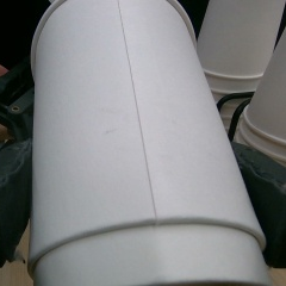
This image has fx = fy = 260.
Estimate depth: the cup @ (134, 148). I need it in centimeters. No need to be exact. 7 cm.
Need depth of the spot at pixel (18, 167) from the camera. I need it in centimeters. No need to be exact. 7 cm.
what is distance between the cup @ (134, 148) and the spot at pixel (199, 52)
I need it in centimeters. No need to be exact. 27 cm.
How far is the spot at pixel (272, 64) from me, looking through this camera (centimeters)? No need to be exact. 23 cm.
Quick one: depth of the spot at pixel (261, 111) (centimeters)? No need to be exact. 24 cm.
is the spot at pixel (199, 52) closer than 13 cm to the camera Nope.
